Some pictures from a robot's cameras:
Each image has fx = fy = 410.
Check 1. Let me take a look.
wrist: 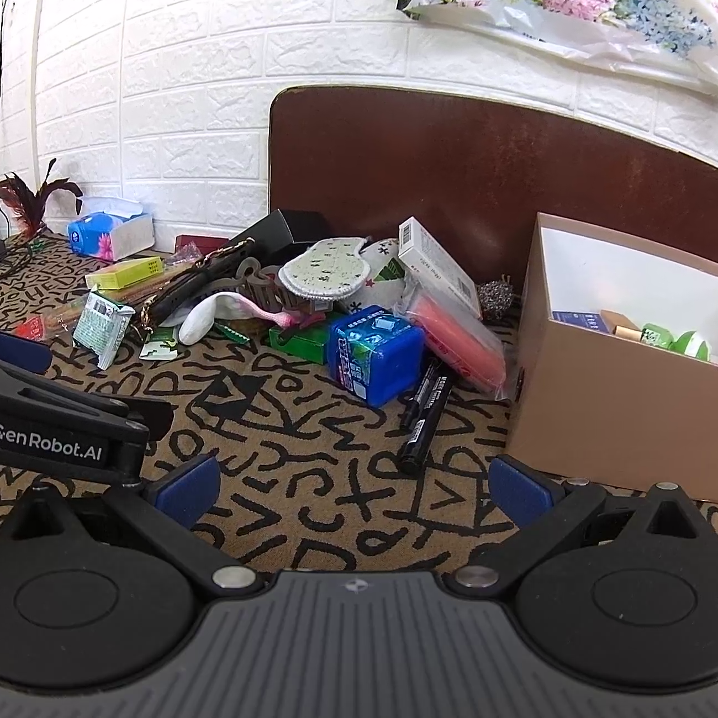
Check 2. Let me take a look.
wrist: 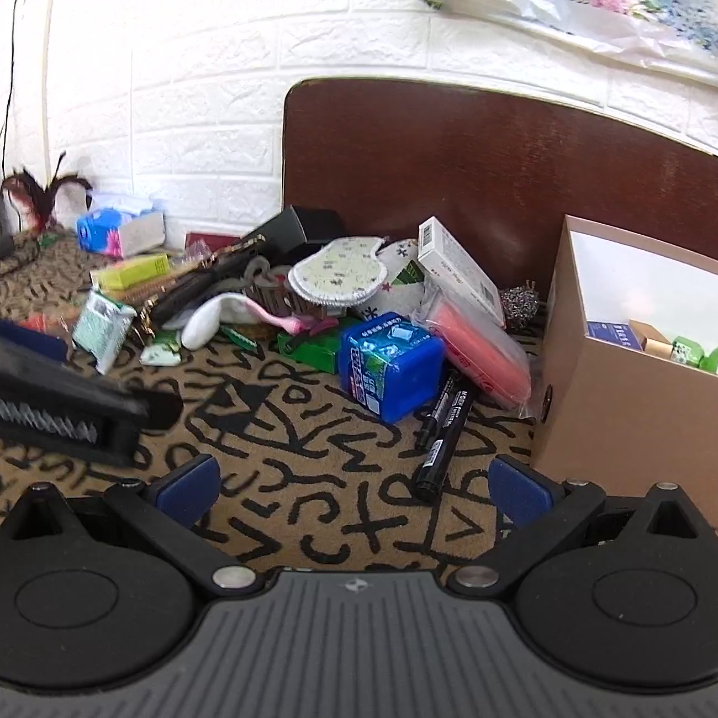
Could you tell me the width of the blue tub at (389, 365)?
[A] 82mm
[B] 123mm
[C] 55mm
[A]
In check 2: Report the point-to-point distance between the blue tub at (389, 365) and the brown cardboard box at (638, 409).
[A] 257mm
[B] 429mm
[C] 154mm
[C]
